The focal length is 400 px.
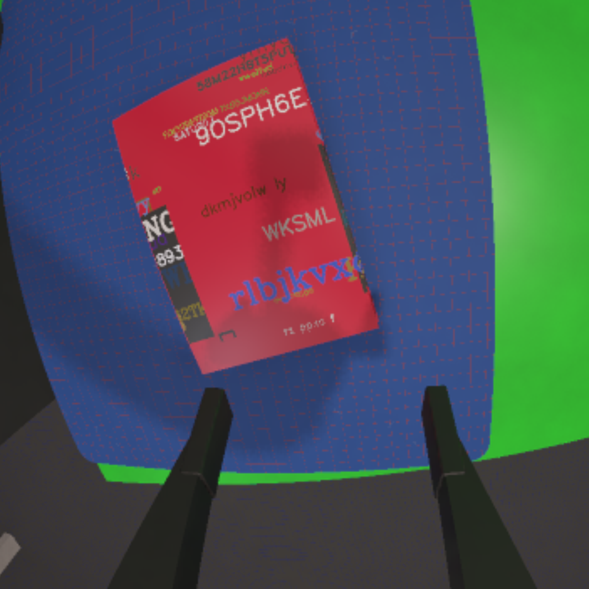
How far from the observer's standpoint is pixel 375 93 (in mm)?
206

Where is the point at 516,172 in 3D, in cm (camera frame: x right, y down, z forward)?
(12.7, -7.4, 20.3)

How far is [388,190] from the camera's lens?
0.720 ft

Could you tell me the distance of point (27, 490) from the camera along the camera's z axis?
1515 mm

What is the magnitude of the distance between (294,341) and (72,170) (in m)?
0.201

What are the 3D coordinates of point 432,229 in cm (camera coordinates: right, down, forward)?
(7.8, -3.9, 22.0)

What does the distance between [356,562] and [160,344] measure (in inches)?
53.68

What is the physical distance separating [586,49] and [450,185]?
0.134 meters

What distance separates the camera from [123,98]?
234mm

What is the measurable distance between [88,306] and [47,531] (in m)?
2.135

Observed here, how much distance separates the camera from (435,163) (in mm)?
210

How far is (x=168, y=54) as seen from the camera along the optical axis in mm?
221

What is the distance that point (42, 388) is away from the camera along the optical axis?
1.959ft

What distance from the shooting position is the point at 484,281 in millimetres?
222

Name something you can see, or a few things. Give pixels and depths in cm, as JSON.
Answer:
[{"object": "book", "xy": [245, 212], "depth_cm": 22.6}]
